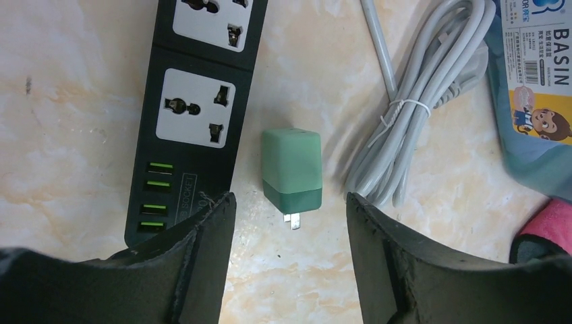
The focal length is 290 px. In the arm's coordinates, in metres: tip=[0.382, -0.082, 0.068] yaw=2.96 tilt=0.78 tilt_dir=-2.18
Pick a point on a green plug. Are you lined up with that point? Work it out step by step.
Green plug: at (291, 144)
Going straight down, the gripper lands at: (280, 192)
Error right in the image ~ 0.005 m
Error up in the image ~ 0.026 m
Image right, in the arm's axes = (cos(yaw), sin(yaw)) = (cos(2.96), sin(2.96)) = (-0.984, 0.181)
Image up, in the arm's axes = (-sin(yaw), cos(yaw)) = (-0.181, -0.984)
Move = error right * image right + error up * image up = 0.005 * (-0.984, 0.181) + 0.026 * (-0.181, -0.984) = (-0.010, -0.025) m
Goal = tip + move = (0.382, -0.082) + (-0.010, -0.025) = (0.372, -0.107) m
Length of the move = sqrt((-0.010)**2 + (-0.025)**2) = 0.027 m
Lined up (within 0.02 m)? 0.027 >= 0.02, so no
